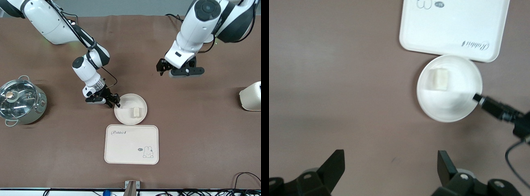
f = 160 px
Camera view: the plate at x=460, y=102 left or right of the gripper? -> Right
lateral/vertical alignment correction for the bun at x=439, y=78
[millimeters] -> 119 mm right, 95 mm up
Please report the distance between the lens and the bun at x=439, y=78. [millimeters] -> 443 mm
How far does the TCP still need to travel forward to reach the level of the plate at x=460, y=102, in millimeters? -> 336 mm
